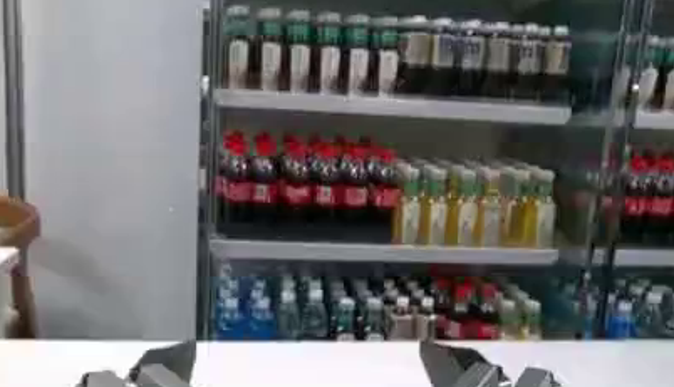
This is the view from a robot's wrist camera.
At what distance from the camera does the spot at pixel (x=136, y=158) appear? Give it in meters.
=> 1.779 m
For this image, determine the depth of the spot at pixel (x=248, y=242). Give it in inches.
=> 51.2 in
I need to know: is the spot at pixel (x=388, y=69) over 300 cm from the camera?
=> no
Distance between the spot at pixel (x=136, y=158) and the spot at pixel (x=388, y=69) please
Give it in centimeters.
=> 90.3 cm
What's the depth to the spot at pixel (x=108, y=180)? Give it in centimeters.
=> 177.6 cm
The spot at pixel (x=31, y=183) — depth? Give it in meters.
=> 1.738 m
